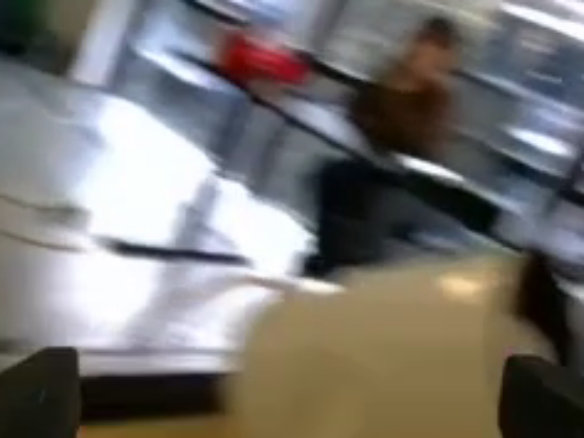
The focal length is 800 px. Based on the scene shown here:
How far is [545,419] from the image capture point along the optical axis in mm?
95

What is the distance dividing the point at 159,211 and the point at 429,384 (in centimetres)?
331.2

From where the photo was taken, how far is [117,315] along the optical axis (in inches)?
97.78

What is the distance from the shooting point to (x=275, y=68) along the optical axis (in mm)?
2805

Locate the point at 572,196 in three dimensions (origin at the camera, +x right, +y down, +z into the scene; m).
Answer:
(1.216, -0.094, 3.636)

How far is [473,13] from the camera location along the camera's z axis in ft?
13.023

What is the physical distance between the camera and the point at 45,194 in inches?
124.50

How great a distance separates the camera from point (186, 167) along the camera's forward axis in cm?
442.5

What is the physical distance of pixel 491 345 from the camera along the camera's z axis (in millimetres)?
329

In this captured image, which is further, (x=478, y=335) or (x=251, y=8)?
(x=251, y=8)

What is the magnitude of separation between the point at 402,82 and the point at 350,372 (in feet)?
10.479

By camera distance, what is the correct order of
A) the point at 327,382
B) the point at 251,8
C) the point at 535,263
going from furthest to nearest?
the point at 251,8 → the point at 535,263 → the point at 327,382

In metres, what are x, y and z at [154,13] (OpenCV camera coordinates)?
(-0.890, -1.318, 5.132)

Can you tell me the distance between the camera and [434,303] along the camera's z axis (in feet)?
1.142

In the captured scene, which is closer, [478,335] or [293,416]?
[478,335]

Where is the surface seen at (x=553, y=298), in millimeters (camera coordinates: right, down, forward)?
(127, 39, 407)

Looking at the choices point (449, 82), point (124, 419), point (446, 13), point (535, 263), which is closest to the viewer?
point (535, 263)

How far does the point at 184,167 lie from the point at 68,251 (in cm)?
170.2

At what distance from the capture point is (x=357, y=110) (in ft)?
11.281

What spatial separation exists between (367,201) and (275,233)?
3.507 ft

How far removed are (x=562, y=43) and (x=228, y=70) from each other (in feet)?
5.649

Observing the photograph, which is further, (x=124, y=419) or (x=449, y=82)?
(x=449, y=82)
